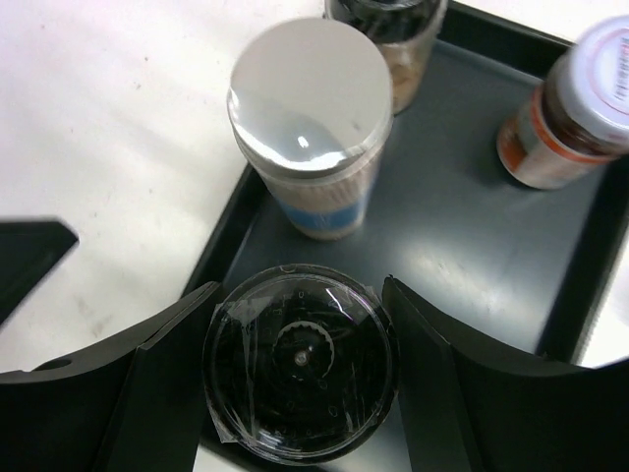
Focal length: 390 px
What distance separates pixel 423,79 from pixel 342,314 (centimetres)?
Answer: 23.0 centimeters
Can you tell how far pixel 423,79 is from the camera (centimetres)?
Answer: 28.7 centimeters
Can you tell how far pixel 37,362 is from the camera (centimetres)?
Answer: 27.5 centimeters
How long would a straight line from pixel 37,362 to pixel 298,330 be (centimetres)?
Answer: 25.5 centimeters
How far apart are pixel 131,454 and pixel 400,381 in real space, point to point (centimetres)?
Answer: 7.7 centimeters
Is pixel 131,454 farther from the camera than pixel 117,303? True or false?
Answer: false
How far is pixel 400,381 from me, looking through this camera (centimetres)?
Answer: 12.0 centimeters
